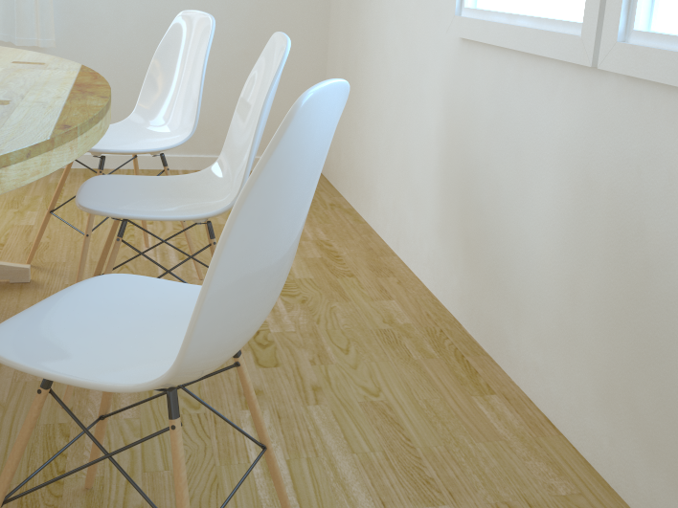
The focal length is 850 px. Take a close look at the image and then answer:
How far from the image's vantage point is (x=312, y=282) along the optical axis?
3013mm

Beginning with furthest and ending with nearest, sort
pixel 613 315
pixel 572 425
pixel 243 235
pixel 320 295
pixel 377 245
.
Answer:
pixel 377 245 > pixel 320 295 > pixel 572 425 > pixel 613 315 > pixel 243 235

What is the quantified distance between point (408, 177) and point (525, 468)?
150cm

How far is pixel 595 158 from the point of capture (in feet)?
6.28

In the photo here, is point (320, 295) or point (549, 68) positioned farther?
point (320, 295)

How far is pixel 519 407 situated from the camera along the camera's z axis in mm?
2223

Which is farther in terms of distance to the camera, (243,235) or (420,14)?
(420,14)

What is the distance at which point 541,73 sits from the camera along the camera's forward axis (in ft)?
7.06

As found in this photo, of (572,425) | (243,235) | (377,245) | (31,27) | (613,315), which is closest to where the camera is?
(243,235)

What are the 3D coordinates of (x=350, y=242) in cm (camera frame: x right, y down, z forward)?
(5, -5, 349)

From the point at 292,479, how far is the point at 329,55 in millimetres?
3004

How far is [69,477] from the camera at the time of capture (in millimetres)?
1831

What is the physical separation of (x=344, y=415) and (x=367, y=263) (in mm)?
1173

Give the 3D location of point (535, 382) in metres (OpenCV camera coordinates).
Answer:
(0.52, 0.34, 2.23)

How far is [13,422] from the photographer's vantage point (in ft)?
6.64

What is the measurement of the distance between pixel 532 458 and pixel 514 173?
774 millimetres

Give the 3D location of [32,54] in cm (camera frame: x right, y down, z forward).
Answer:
(-99, -65, 277)

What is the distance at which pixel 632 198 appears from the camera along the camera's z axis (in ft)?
5.81

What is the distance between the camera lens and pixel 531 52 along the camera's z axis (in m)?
2.10

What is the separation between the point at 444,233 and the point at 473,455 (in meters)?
1.02

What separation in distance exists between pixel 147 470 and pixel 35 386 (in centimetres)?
49

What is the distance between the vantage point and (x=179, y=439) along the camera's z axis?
130 cm

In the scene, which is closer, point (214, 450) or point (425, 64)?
point (214, 450)
